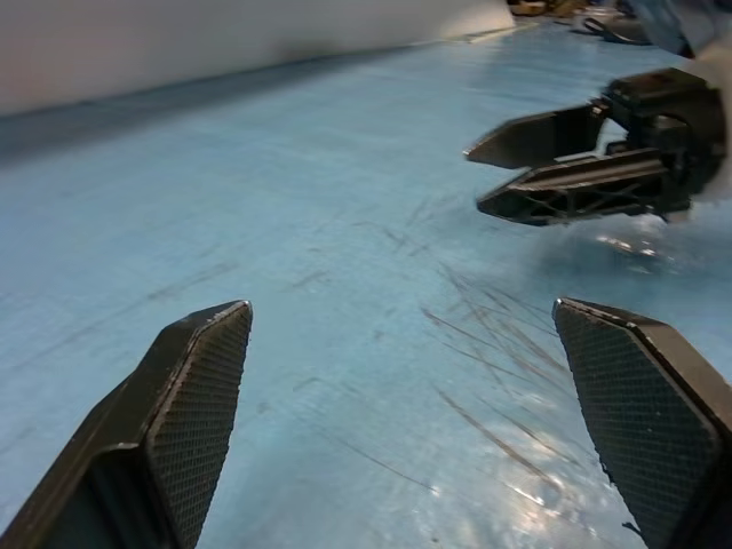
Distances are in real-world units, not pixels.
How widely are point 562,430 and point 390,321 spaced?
0.255 ft

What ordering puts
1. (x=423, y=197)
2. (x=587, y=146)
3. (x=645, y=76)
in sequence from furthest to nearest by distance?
(x=423, y=197), (x=587, y=146), (x=645, y=76)

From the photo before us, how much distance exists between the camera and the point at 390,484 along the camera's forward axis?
0.135 metres

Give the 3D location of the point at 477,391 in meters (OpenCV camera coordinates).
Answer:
(0.040, 0.041, 0.163)

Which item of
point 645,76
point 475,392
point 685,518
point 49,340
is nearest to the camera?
point 685,518

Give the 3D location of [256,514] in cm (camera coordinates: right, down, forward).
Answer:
(-3.2, 6.7, 12.7)

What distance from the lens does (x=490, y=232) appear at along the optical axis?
10.05 inches

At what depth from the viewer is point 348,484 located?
0.441 feet

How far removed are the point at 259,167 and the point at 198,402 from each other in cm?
28.8

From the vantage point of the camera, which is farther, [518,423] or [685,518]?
[518,423]

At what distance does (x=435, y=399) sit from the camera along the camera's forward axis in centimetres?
16.0

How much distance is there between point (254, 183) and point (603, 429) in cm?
27.7

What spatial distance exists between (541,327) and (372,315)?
7.2cm

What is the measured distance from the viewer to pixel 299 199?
0.294 meters

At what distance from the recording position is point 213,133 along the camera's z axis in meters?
0.407

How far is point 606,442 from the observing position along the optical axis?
0.280 ft

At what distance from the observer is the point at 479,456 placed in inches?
5.60

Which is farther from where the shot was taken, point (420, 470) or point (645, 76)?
point (645, 76)

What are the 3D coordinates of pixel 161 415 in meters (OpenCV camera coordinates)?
(-0.029, 0.020, 0.063)

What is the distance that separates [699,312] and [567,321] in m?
0.138

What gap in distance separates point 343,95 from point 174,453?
51.3cm

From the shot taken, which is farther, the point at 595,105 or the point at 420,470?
the point at 595,105

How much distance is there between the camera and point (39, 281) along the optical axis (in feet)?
0.718
